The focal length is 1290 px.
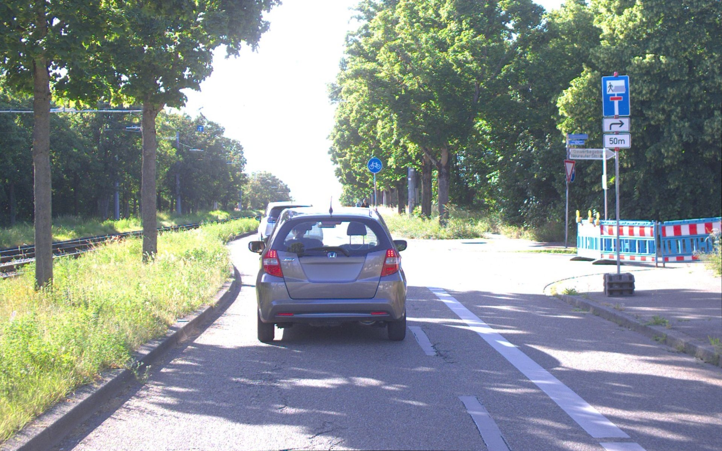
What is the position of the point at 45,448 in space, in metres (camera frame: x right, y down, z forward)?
(-1.85, 1.34, 7.62)

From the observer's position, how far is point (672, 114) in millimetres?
41711

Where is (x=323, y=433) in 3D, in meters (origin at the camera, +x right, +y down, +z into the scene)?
(-0.24, 1.43, 8.76)

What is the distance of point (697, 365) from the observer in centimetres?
1294

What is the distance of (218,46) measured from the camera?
26.3m

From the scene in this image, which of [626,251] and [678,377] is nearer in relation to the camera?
[678,377]

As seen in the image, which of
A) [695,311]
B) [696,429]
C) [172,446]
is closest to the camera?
[172,446]

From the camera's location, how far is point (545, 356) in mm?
13428

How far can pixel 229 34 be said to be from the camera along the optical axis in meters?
26.3

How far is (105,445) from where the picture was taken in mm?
8335

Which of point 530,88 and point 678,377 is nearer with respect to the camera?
point 678,377

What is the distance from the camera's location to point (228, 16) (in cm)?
2662

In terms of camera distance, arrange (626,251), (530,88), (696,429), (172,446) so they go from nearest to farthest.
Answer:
(172,446) < (696,429) < (626,251) < (530,88)

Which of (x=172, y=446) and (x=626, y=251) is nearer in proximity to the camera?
(x=172, y=446)

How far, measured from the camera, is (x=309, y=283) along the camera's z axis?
13327 millimetres

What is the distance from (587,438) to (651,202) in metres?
35.1

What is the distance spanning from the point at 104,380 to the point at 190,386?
1.13 meters

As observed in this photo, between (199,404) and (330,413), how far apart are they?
1086 millimetres

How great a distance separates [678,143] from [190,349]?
30594mm

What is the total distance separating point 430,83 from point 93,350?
38.0m

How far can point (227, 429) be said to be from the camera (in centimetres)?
898

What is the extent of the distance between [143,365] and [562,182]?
40.7m

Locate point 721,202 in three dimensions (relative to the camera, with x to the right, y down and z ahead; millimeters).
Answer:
(11813, -600, 41934)
